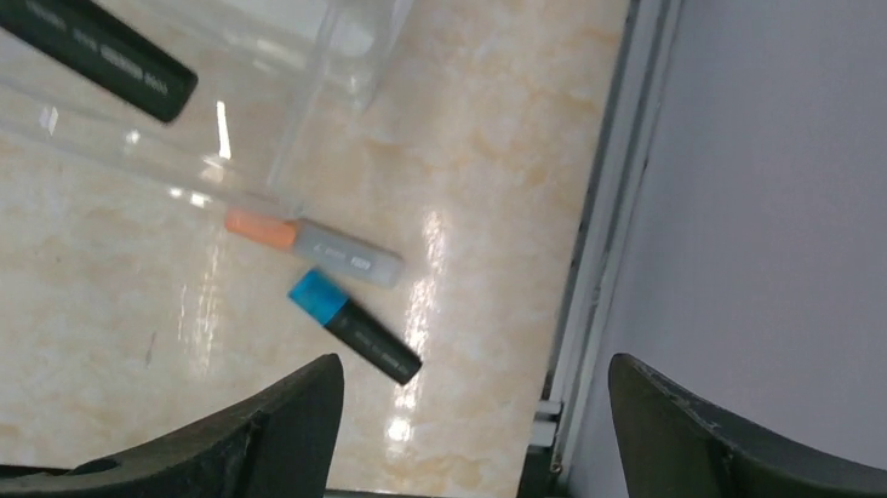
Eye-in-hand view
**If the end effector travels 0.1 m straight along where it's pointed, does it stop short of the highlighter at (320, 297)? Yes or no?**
Yes

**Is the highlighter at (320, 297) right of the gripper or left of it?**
Left

